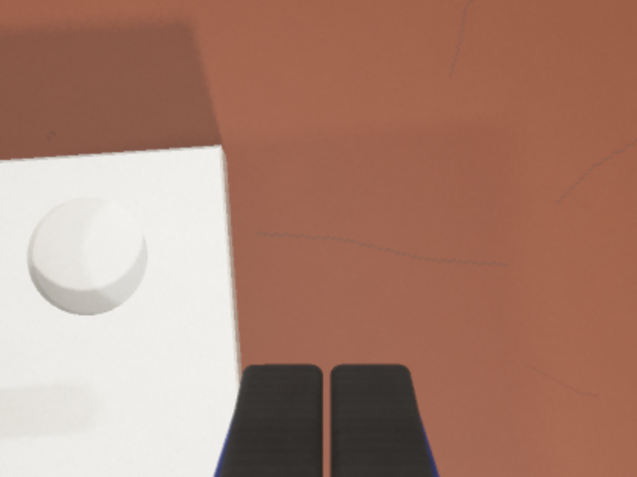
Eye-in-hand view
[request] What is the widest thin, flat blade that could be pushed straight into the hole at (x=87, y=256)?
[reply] ~2.1 cm
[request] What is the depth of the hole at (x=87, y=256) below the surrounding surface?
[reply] ~0.4 cm
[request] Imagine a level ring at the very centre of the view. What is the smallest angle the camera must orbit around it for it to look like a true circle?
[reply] ~4 deg
